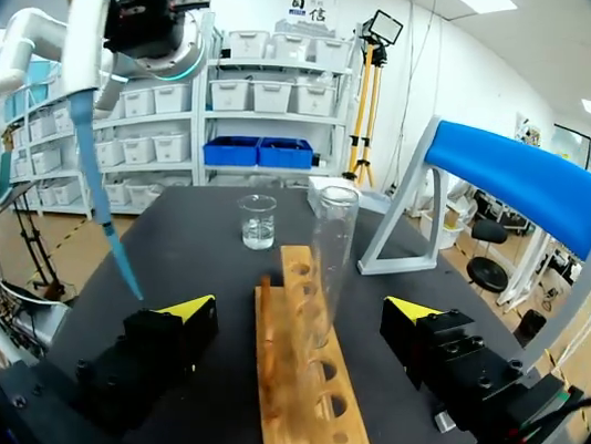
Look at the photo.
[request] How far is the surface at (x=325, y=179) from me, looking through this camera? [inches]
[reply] roughly 24.0 inches
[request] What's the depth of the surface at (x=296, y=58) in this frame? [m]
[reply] roughly 1.462 metres
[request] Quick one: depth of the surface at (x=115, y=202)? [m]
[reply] roughly 1.810 metres
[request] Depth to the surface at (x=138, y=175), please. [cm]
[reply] roughly 193.2 centimetres
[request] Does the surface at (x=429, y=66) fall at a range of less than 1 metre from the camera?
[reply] no
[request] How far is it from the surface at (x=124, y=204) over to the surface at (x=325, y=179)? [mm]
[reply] roughly 2129 millimetres
